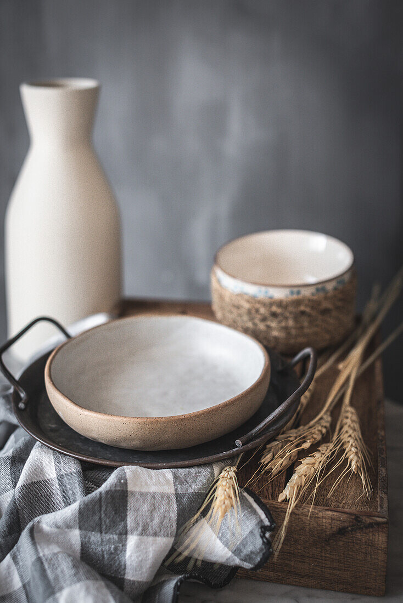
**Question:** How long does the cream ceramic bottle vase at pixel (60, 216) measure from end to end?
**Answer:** About 25.1 cm

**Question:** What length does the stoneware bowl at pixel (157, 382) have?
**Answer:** About 18.5 cm

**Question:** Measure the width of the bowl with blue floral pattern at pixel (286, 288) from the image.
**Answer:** About 13.7 cm

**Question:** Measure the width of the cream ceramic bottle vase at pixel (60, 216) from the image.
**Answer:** About 11.0 cm

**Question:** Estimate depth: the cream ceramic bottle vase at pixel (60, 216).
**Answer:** About 90.2 cm

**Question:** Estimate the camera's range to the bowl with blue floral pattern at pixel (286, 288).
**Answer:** About 83.7 cm

